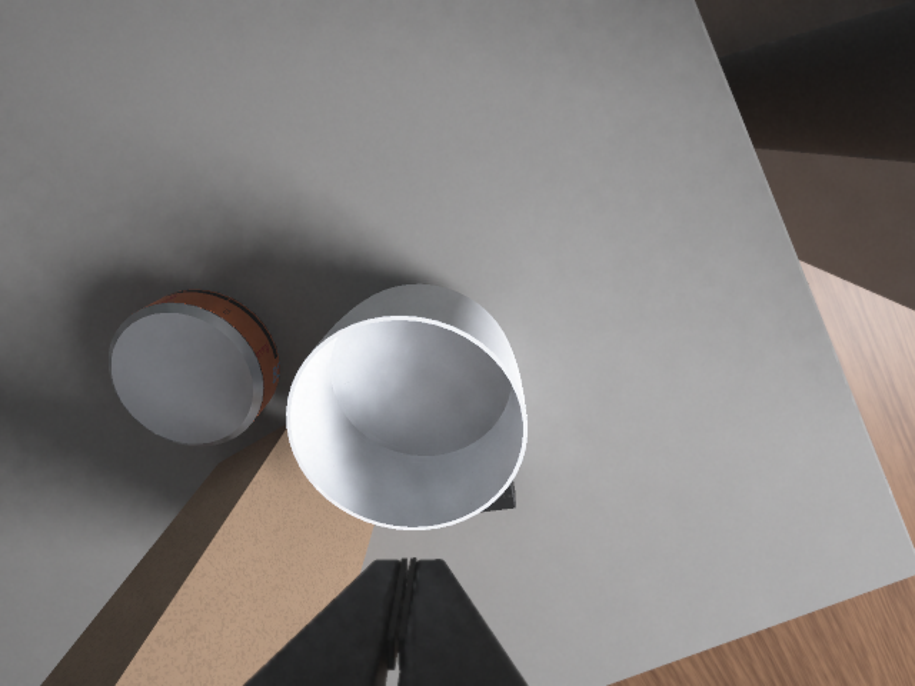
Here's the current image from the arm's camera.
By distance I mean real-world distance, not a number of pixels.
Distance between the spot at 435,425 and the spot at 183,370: 14.2cm
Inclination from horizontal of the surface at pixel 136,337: 0 deg
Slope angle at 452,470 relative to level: 86 deg
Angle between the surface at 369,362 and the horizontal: 0 deg
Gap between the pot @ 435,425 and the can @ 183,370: 2.6cm
